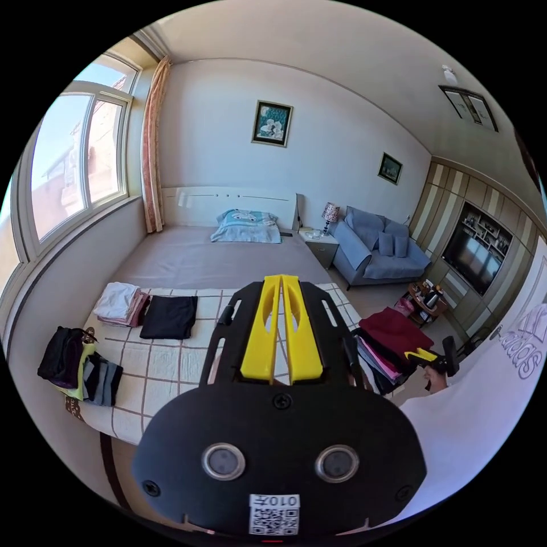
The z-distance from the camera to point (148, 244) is 58.0 inches.
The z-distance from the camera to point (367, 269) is 81.2 inches.
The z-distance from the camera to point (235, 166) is 71.4 inches.
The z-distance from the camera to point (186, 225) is 79.8 inches.
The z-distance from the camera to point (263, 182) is 79.9 inches.
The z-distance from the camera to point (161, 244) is 60.1 inches.
